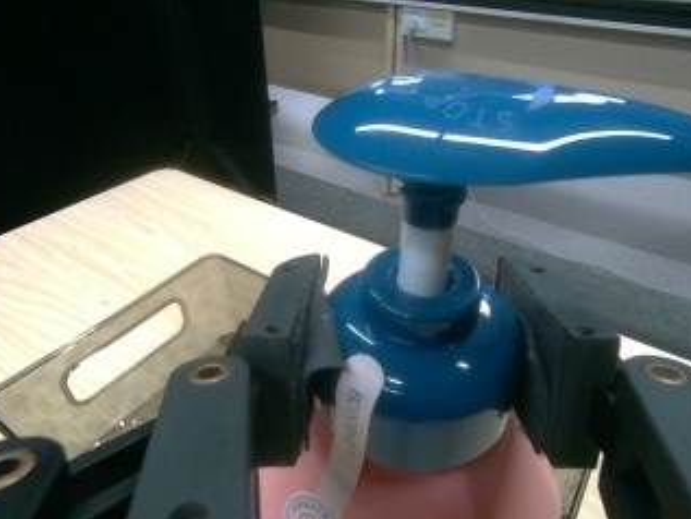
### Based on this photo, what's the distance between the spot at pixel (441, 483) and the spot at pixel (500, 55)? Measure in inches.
58.2 inches

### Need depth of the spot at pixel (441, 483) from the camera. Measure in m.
0.070 meters

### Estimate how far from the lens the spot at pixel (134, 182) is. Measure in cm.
58.9 centimeters

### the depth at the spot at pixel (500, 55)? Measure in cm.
134.0 centimeters

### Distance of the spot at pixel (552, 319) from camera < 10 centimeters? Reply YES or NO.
YES

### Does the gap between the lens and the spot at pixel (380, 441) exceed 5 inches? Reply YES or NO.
NO

